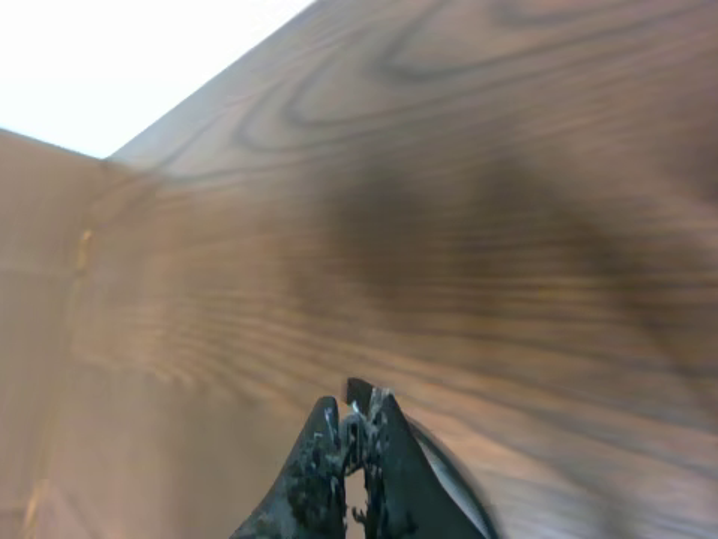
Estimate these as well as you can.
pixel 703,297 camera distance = 18cm
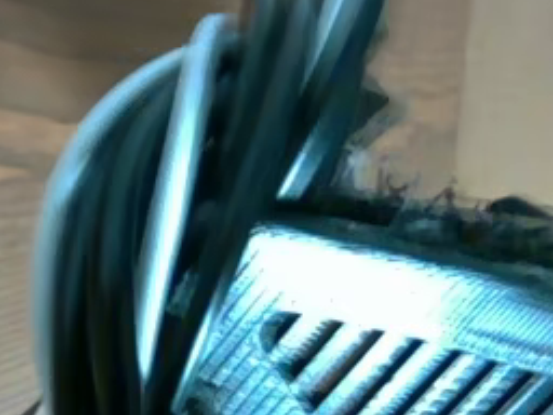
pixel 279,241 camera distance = 8cm
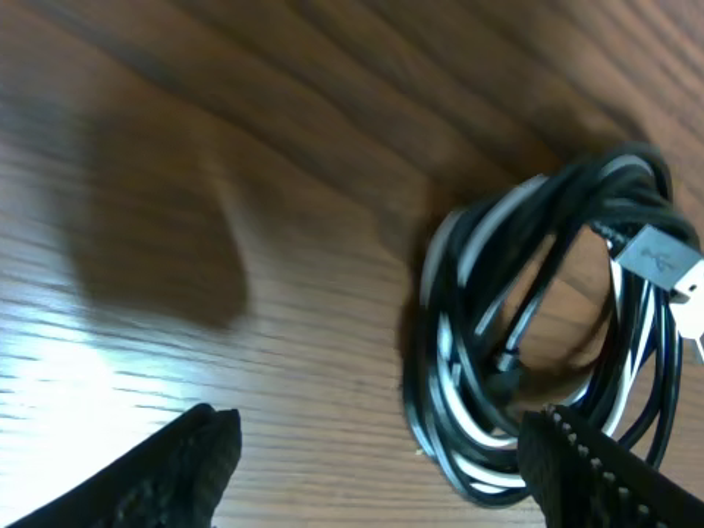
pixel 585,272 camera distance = 15cm
